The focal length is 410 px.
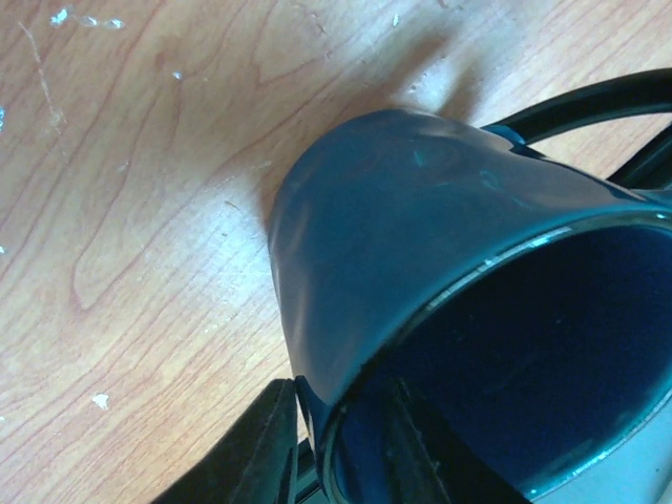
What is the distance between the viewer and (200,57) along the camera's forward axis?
0.109 m

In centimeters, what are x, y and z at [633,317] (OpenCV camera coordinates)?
(7.6, 1.6, 10.2)

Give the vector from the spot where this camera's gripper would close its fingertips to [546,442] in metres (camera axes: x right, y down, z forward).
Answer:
(0.059, 0.018, 0.019)

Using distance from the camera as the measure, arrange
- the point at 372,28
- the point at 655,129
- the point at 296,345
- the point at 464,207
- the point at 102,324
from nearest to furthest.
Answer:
the point at 464,207 < the point at 296,345 < the point at 372,28 < the point at 102,324 < the point at 655,129

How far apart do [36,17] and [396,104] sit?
9.7cm

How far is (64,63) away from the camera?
0.101 meters

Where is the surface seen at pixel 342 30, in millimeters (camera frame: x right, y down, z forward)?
(3, -63, 115)

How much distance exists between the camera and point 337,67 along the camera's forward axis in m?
0.120

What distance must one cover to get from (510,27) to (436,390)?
4.63 inches

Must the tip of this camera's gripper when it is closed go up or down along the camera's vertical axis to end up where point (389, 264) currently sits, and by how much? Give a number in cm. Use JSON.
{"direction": "up", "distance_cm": 3.3}

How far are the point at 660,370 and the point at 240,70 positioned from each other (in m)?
0.132

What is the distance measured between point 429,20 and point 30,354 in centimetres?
17.1

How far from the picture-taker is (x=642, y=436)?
325 millimetres

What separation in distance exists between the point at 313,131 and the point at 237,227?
0.132 ft

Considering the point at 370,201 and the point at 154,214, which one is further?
the point at 154,214

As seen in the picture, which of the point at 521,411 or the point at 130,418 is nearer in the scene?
the point at 521,411

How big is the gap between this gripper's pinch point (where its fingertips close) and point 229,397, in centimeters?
10.1

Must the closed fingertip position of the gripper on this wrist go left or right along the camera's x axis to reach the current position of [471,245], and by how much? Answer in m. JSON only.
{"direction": "right", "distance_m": 0.020}

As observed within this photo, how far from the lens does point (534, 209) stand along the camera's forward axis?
6.2cm

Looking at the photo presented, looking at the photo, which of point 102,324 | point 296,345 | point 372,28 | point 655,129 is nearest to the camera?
point 296,345

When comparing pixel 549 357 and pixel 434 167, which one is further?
pixel 549 357

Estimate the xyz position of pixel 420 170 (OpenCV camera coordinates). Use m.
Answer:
(0.018, -0.017, 0.084)

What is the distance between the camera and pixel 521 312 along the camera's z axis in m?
0.133

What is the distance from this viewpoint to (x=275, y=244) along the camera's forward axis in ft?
0.404

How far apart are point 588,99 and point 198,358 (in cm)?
15.6

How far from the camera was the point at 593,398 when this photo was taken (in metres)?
0.110

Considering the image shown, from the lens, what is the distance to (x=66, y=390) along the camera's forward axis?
0.504ft
